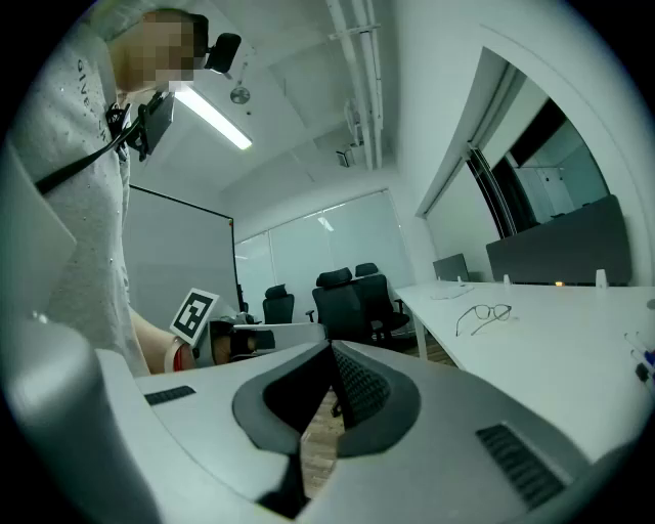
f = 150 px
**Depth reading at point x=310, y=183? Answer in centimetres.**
285 centimeters

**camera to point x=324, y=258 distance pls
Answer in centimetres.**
265 centimeters

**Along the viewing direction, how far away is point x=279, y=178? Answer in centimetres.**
306 centimeters

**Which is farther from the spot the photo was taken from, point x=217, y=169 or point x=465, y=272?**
point x=217, y=169

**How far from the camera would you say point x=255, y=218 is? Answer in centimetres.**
316 centimeters

